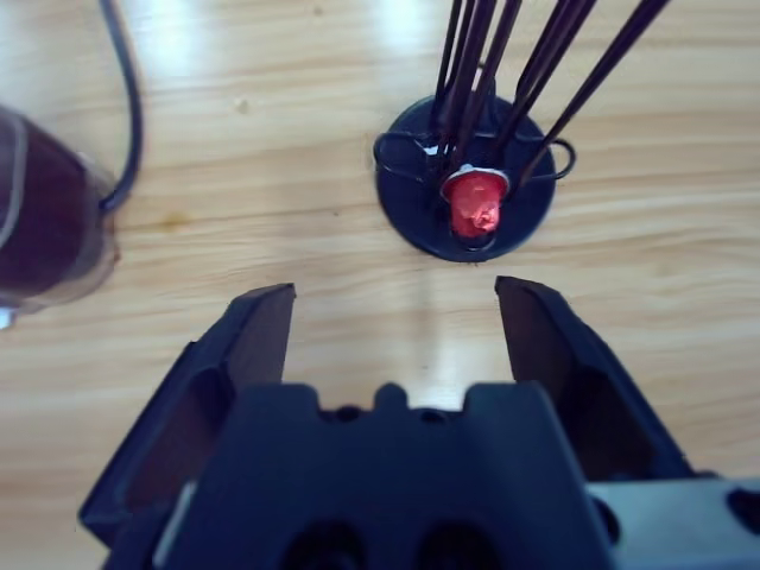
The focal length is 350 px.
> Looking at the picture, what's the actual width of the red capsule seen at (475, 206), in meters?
Approx. 0.031 m
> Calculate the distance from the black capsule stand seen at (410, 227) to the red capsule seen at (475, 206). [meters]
Approx. 0.048 m
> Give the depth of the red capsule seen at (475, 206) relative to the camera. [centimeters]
Approx. 18.1 cm
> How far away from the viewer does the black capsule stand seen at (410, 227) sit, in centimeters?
Approx. 21.7 cm
